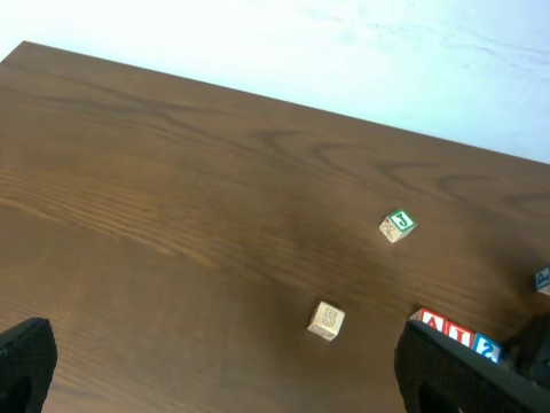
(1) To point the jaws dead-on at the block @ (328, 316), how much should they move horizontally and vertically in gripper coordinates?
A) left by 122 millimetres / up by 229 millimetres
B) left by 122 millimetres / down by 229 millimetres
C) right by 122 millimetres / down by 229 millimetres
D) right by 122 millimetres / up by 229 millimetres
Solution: C
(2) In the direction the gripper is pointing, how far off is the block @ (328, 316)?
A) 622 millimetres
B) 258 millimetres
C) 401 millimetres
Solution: B
